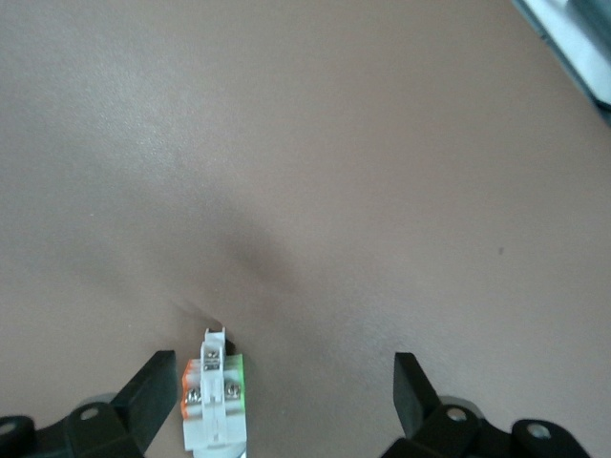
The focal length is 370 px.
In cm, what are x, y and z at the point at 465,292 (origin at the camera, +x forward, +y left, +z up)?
(24.2, -10.3, -3.9)

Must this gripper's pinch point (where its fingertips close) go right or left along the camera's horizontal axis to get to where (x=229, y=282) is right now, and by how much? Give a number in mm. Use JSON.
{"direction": "left", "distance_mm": 35}

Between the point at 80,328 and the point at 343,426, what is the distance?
0.539 feet

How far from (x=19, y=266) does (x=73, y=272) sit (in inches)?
1.00

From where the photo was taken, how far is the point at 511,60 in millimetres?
237

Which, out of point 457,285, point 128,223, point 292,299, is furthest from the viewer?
point 457,285

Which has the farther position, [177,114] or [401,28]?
[401,28]

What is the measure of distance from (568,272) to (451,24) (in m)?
0.18

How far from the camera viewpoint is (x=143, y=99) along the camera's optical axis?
19.7 centimetres

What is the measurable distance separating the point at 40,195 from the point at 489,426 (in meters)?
0.22

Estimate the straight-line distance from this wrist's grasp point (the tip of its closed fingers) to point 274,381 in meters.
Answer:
0.06

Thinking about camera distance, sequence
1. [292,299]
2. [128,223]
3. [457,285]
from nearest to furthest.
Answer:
1. [128,223]
2. [292,299]
3. [457,285]

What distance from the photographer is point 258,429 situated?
22.1 centimetres

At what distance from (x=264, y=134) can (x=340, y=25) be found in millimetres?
78

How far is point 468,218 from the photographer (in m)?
0.24

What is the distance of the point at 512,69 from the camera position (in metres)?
0.24

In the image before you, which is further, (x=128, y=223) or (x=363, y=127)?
(x=363, y=127)

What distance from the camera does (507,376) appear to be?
252 mm

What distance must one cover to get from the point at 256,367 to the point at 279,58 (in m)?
0.18

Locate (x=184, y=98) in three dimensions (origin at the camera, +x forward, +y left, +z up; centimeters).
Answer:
(20.1, 6.8, 7.3)

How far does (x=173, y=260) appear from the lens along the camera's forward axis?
205 millimetres

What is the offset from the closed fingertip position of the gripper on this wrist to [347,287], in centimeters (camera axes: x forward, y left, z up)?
(6.2, -3.4, 2.9)

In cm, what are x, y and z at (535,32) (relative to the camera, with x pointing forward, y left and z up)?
(24.0, -14.8, 13.1)

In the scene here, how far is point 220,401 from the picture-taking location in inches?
7.18

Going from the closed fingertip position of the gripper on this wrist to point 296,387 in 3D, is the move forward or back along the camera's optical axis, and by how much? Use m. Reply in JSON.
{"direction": "forward", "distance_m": 0.060}

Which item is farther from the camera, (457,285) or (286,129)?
(457,285)

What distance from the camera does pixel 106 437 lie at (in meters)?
0.09
